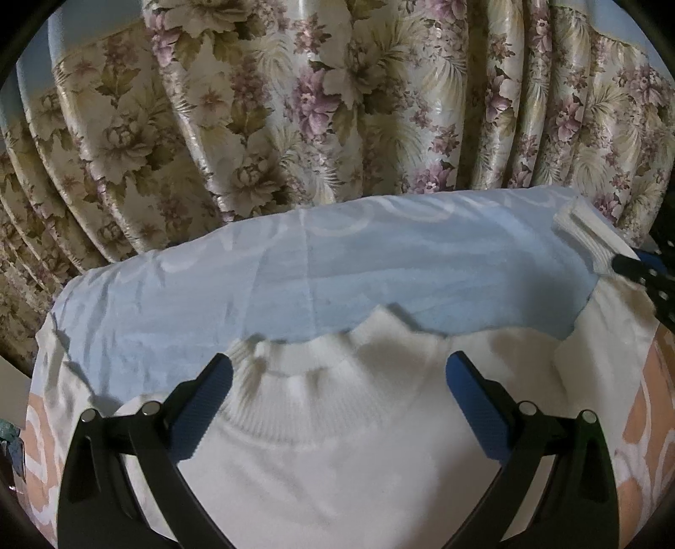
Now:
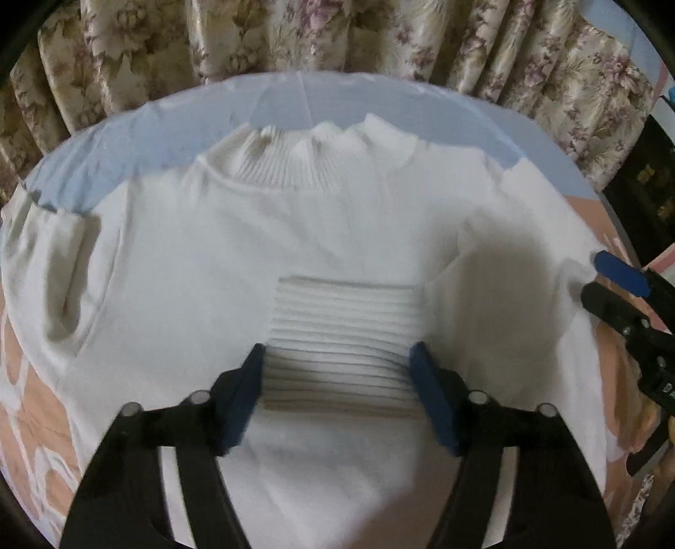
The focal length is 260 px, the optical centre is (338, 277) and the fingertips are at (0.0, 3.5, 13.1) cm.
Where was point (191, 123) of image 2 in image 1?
[191, 305]
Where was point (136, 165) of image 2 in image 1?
[145, 363]
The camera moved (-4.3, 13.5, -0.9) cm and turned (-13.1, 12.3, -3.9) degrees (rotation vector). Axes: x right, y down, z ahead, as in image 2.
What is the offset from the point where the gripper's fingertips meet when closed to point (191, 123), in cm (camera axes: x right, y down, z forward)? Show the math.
Match in image 1: (191, 305)
Lens distortion: too large to triangulate
Depth by eye ≈ 20.7 cm
Right of the camera ≈ -15.6 cm
Down from the camera ≈ -16.3 cm
Offset = (right, down, depth) - fingertips = (-15.6, -16.3, 20.7) - (0.0, 3.5, 13.1) = (-15.6, -19.8, 7.6) cm
Would closing now pinch that exact spot? no
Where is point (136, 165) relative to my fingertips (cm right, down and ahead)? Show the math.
Match in image 1: (145, 363)
Lens distortion: too large to triangulate
Depth by eye ≈ 17.6 cm
Right of the camera ≈ -19.5 cm
Down from the camera ≈ -10.8 cm
Offset = (right, down, depth) - fingertips = (-19.5, -10.8, 17.6) - (0.0, 3.5, 13.1) = (-19.5, -14.3, 4.5) cm
Would closing now pinch that exact spot? no
